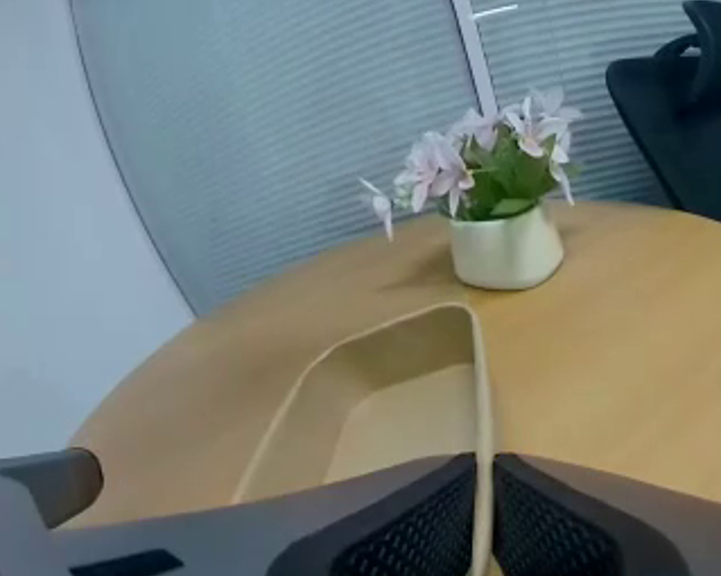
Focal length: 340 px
Input: How far away does the spot at pixel (414, 432) sit from the point where this was shot? Roughly is fine.
Output: 0.16 m.
Input: Estimate the camera's range to the container @ (369, 419). Roughly is fine. Write 'NOT_FOUND' for anything that's not in the picture.
Output: 0.19 m.
Input: Of the two, the spot at pixel (505, 256) and the spot at pixel (717, 378), which one is farther back?
Output: The spot at pixel (505, 256).
